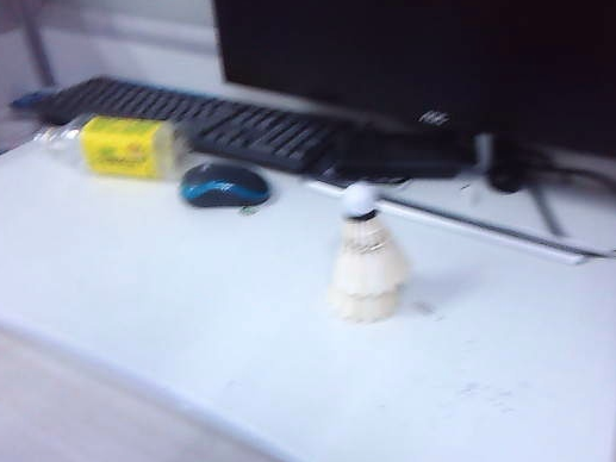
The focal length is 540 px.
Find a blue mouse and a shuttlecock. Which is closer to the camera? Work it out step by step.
Blue mouse: at (210, 185), depth ≈ 56.7 cm
Shuttlecock: at (371, 270), depth ≈ 41.8 cm
Comparison: 41.8 < 56.7
Closer to the camera: shuttlecock
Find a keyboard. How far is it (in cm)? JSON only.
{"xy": [262, 135], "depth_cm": 66.8}
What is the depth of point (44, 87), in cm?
93.5
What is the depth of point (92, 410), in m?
0.45
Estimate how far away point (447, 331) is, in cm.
43.7
